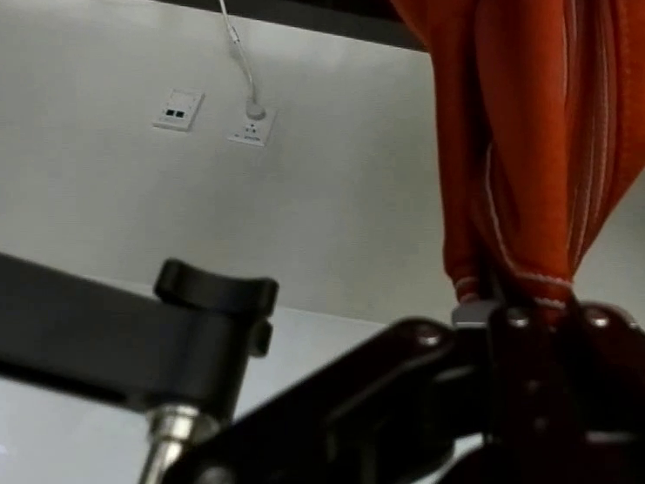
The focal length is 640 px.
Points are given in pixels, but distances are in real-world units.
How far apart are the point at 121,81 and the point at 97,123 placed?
0.131 metres

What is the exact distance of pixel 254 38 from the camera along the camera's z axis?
1.486 meters

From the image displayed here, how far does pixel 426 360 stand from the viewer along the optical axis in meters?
0.113

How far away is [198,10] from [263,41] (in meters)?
0.185

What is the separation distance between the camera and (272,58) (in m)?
1.444

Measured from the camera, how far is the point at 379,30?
5.060ft

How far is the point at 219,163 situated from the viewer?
4.047 ft

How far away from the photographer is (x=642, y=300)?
1085mm

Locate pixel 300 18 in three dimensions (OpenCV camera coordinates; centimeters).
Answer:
(-5.1, -53.9, 154.4)

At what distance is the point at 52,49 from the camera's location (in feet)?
4.620

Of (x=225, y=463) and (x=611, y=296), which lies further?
(x=611, y=296)

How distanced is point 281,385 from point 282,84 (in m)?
0.702

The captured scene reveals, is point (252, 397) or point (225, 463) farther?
point (252, 397)

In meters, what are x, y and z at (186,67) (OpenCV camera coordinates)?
(-0.287, -0.375, 1.403)

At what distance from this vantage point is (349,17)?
1.556 m

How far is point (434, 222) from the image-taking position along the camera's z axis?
1.171 m

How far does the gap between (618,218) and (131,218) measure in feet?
2.992

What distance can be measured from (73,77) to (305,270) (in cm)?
66.2

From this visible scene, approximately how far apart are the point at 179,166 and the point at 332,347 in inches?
18.32

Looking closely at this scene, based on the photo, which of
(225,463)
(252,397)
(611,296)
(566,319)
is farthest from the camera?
(611,296)

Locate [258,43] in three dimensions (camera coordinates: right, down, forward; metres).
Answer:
(-0.145, -0.454, 1.478)

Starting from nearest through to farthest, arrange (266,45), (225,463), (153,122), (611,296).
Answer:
(225,463), (611,296), (153,122), (266,45)

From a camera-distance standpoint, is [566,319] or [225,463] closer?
[225,463]
